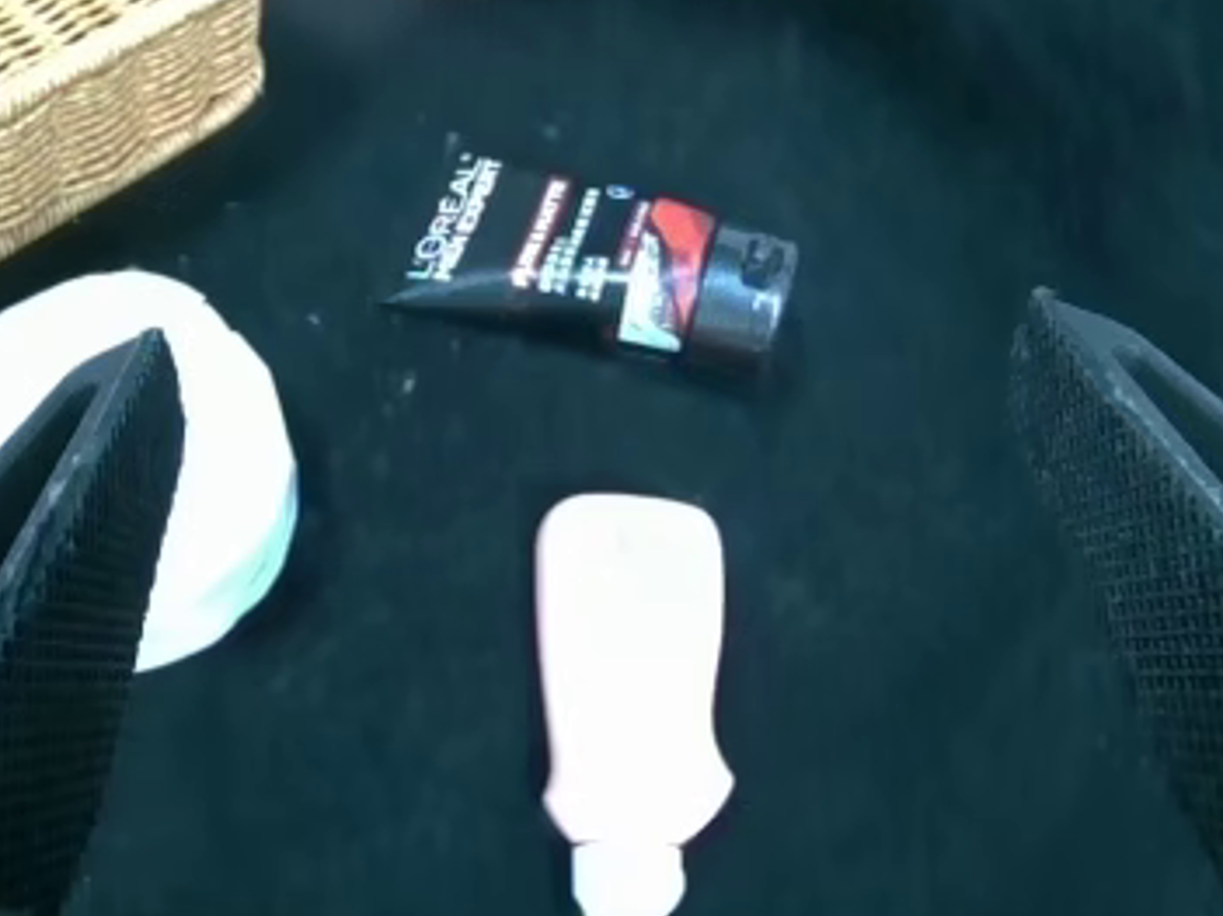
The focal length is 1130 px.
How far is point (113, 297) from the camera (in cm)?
30.6
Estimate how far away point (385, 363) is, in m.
0.358
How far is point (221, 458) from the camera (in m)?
0.295
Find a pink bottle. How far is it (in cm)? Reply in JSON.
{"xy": [628, 680], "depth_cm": 30.2}
